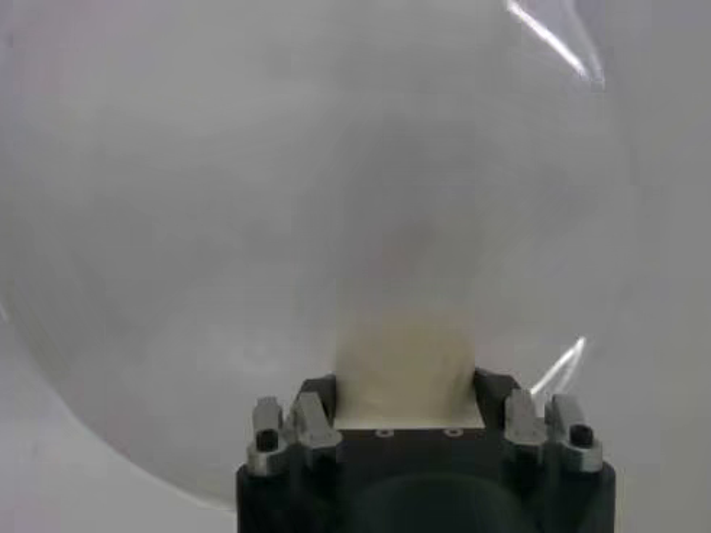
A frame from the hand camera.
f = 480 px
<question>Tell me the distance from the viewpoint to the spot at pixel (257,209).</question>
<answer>24.3 cm</answer>
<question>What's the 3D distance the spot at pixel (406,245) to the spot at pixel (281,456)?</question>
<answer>14.0 cm</answer>
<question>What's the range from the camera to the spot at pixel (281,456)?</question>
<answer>14.6 cm</answer>
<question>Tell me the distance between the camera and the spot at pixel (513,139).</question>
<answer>25.7 cm</answer>
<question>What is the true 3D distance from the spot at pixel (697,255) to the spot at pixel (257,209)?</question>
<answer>27.8 cm</answer>
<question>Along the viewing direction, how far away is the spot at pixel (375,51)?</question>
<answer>24.4 cm</answer>
